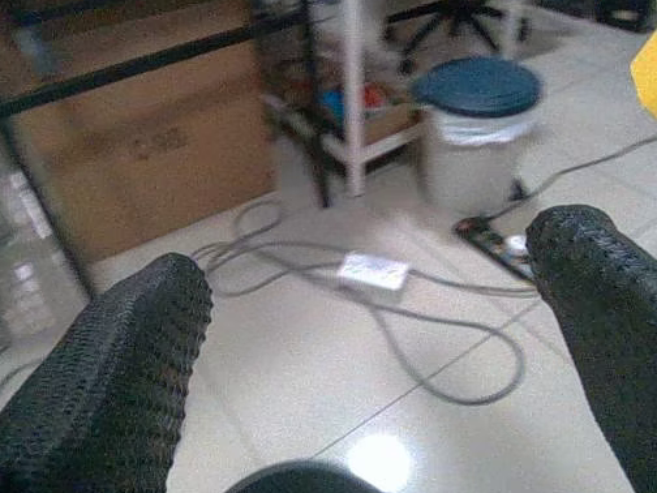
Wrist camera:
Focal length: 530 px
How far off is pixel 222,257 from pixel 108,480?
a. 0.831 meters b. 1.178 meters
b.
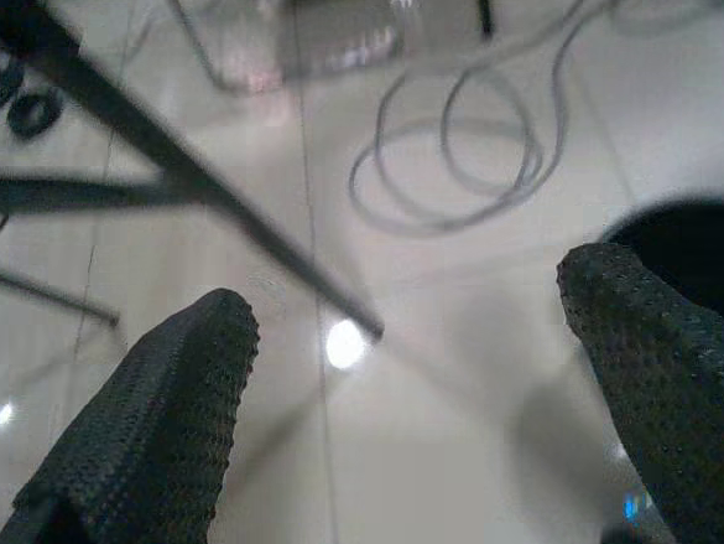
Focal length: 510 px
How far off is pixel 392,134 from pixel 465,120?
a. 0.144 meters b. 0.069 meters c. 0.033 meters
a.
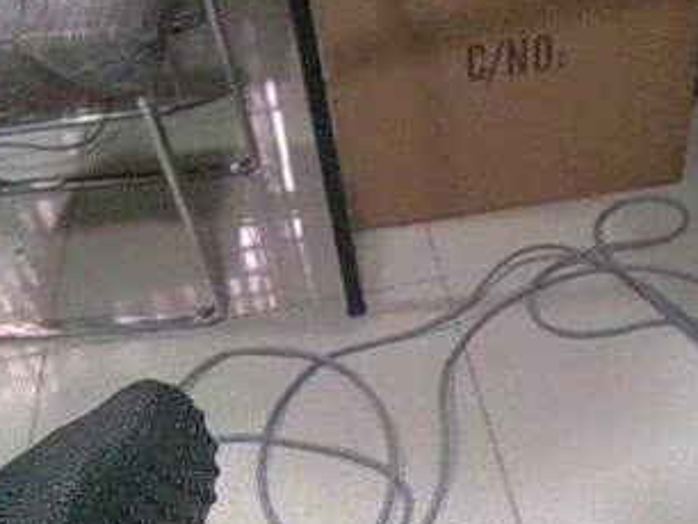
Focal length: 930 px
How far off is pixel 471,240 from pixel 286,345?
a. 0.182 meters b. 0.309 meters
b.
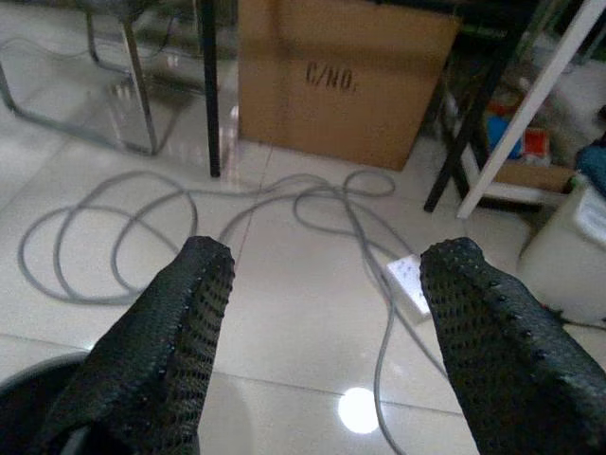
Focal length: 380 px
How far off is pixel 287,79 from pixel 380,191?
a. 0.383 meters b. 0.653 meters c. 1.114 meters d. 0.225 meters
a.
